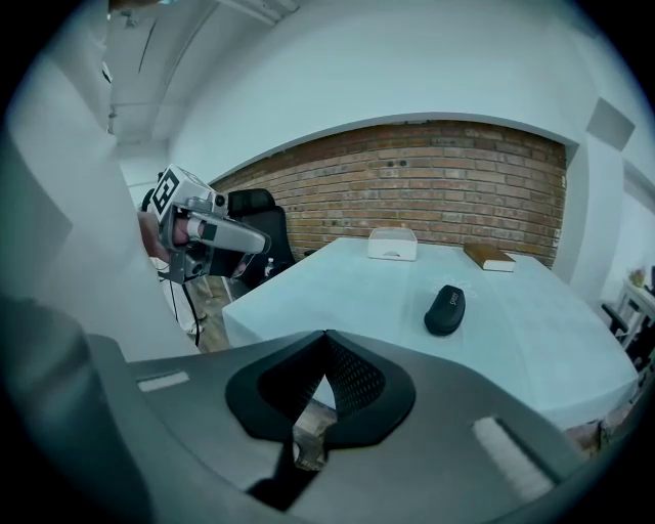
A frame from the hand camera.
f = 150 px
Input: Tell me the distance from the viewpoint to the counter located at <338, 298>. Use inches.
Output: Roughly 16.5 in
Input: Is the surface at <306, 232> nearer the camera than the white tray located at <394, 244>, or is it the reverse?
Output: The white tray located at <394, 244>
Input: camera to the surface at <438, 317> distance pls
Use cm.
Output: Roughly 25.0 cm
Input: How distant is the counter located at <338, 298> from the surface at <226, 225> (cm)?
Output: Roughly 33.5 cm
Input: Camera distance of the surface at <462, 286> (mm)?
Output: Roughly 390 mm
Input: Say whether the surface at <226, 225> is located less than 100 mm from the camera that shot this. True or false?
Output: False
